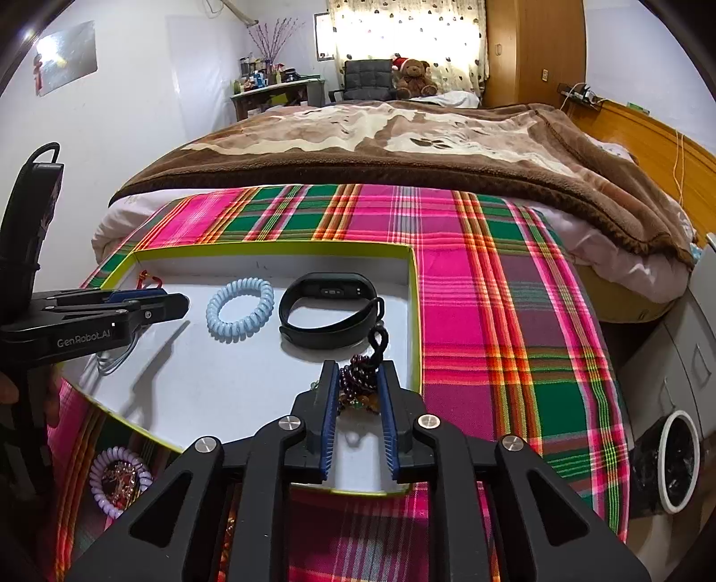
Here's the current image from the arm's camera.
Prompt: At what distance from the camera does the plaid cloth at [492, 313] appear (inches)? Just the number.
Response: 6.9

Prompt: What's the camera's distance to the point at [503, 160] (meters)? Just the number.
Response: 0.572

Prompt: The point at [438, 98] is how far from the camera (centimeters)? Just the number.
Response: 170.3

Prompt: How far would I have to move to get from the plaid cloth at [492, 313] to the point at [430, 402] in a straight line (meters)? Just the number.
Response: 0.082

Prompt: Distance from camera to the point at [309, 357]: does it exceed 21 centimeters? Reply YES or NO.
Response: NO

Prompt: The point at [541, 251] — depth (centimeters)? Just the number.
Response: 21.8

